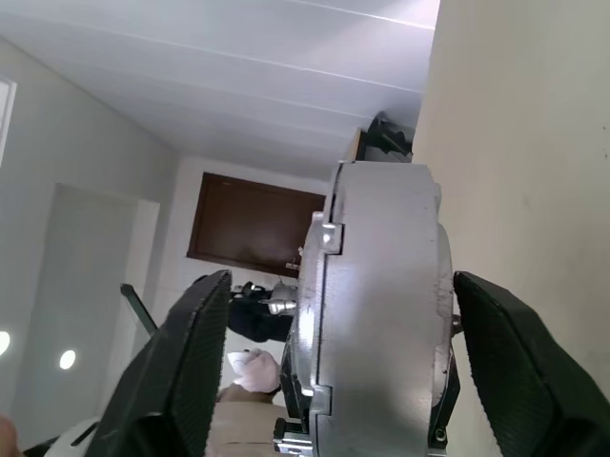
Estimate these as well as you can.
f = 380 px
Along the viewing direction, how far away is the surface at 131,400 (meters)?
0.064m from the camera.

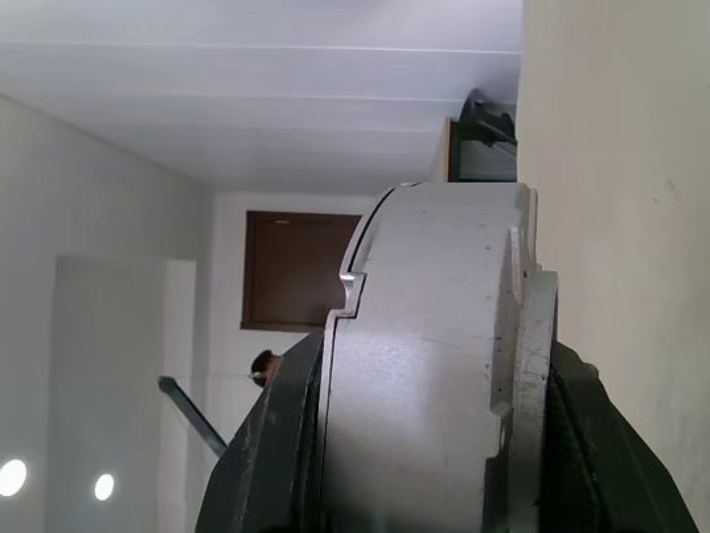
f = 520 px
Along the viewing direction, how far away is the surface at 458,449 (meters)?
0.067m from the camera.

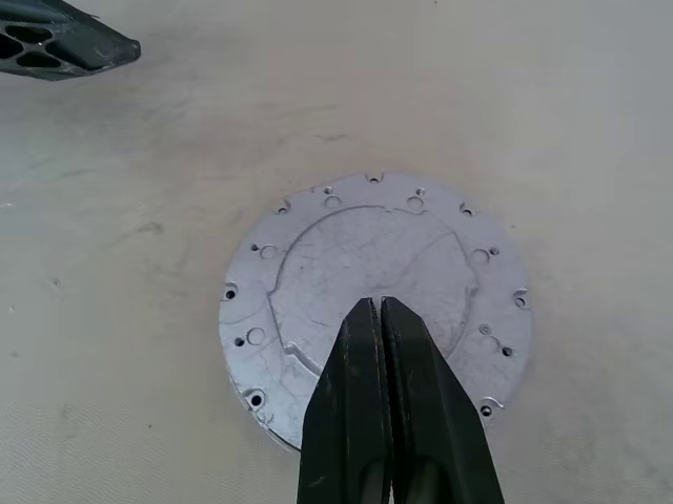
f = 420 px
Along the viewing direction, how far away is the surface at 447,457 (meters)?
0.058m from the camera.

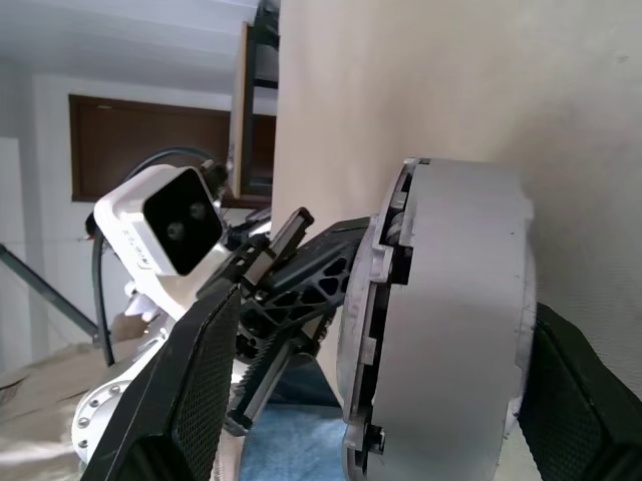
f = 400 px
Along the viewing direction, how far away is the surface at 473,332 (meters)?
0.072m from the camera.

